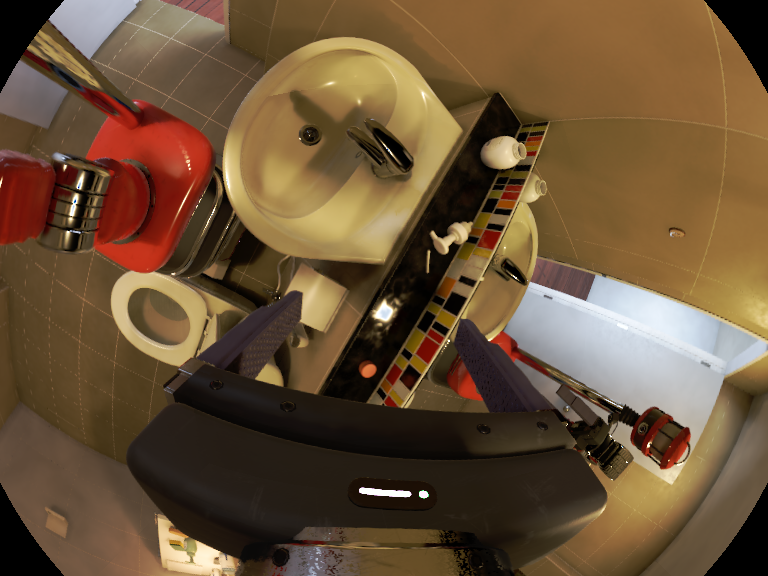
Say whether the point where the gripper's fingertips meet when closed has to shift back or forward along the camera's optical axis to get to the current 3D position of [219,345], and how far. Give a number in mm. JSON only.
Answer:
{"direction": "back", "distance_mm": 106}

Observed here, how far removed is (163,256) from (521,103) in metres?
0.912

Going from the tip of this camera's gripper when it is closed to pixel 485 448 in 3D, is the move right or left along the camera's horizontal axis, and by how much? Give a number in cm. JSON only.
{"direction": "right", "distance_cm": 3.1}

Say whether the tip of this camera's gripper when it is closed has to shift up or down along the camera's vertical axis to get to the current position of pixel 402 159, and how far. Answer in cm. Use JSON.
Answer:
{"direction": "up", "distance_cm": 26.8}

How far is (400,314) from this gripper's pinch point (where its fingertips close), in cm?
32.8

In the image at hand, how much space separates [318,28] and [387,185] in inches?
23.77

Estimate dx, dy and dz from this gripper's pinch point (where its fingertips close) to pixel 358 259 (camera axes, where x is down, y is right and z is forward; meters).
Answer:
(-0.085, -0.050, 0.329)

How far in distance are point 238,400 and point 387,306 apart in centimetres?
45.2

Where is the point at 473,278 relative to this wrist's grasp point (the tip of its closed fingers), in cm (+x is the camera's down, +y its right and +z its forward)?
(-4.4, 18.0, 28.6)

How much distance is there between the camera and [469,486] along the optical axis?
46mm

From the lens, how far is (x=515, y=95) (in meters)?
0.468

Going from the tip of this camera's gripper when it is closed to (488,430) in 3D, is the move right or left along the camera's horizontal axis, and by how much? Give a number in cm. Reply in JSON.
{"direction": "right", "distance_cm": 3.5}

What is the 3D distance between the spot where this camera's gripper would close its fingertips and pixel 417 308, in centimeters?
35.0

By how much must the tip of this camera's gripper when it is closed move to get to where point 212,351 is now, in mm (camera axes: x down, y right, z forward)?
(3, -73, -112)

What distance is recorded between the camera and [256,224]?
0.450 metres

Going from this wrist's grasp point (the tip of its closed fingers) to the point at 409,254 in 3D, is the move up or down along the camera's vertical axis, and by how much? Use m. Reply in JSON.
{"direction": "up", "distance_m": 0.090}

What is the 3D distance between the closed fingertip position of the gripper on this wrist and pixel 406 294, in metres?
0.321

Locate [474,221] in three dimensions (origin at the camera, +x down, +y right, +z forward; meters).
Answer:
(-0.151, 0.206, 0.553)

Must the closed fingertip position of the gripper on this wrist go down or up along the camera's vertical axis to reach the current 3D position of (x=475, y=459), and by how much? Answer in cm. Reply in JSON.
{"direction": "down", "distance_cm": 2.1}

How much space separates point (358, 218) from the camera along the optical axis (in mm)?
554
